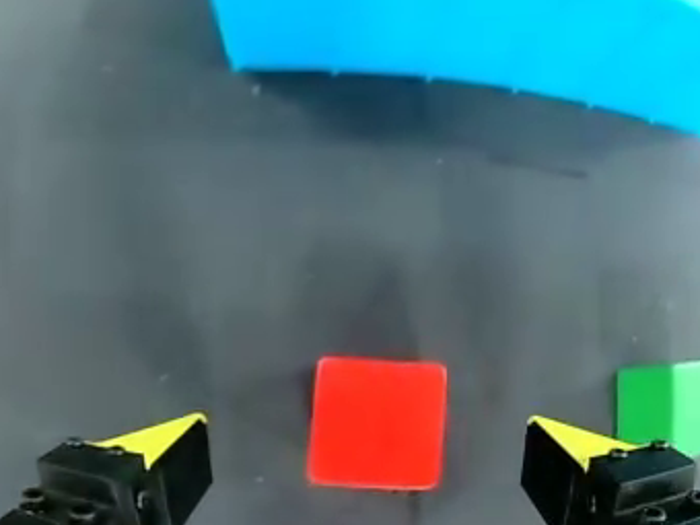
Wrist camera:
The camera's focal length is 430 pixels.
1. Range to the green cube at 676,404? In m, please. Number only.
0.094
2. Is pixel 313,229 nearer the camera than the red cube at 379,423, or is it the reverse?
red cube at 379,423
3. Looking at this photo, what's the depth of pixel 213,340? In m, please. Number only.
0.123
